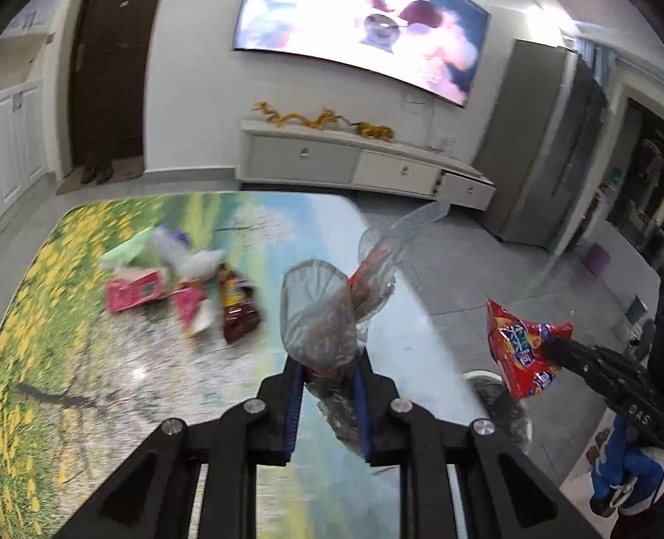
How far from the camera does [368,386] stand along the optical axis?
0.086 meters

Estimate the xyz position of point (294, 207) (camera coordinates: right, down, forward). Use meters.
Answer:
(-0.065, -0.109, 0.470)

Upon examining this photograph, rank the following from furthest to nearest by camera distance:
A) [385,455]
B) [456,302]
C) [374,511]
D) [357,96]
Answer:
[357,96], [456,302], [374,511], [385,455]

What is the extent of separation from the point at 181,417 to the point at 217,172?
1.604m

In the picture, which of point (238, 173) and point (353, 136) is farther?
point (353, 136)

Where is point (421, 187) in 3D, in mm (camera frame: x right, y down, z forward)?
(580, -539, 1665)

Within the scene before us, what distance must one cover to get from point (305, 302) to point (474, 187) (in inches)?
79.47

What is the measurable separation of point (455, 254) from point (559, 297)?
97.7 centimetres

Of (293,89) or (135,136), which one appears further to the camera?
(135,136)

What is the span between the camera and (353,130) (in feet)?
4.909

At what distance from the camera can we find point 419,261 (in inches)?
51.62

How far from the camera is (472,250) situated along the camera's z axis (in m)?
1.585

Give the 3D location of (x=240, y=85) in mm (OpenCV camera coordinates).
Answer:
(-495, -1018, 1197)

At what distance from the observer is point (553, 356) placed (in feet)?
0.445

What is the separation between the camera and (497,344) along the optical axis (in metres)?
0.160

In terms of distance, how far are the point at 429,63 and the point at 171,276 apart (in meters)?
1.837

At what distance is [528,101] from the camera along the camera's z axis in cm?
133.3

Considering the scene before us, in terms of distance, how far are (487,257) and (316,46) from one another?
5.356 ft

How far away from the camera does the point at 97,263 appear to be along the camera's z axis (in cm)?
26.7

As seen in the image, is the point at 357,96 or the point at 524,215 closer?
the point at 357,96

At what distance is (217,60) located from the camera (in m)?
1.054

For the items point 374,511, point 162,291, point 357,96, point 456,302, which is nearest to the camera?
point 374,511

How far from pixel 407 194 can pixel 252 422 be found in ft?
5.800
